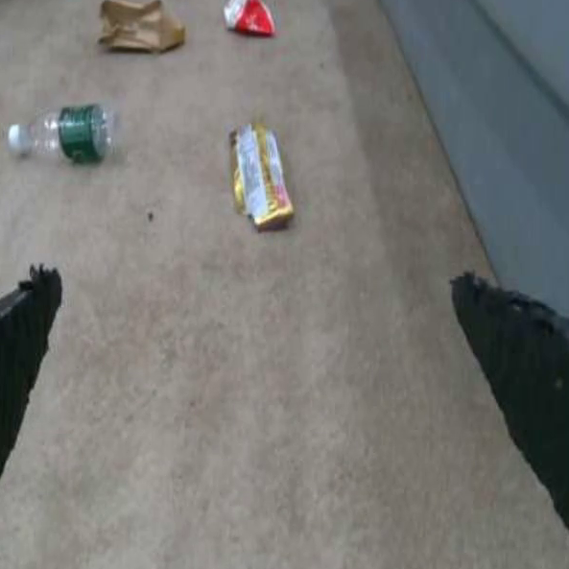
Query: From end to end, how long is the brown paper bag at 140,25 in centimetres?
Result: approximately 17.0 cm
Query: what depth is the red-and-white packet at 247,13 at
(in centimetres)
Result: approximately 101.3 cm
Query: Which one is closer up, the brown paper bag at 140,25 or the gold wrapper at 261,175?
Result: the gold wrapper
